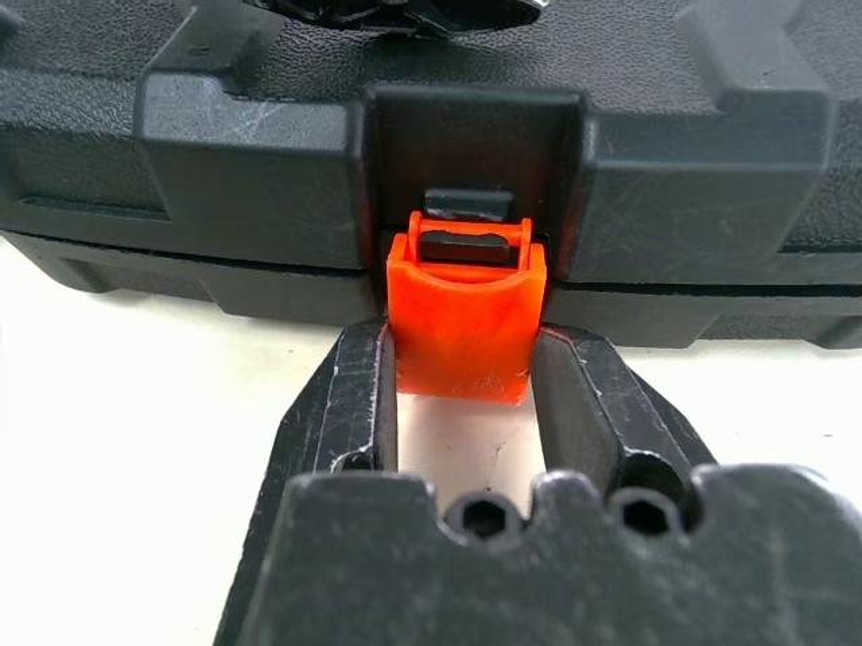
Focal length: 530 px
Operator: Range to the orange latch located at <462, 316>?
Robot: 9.1 centimetres
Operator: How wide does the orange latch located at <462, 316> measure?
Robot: 2.6 centimetres
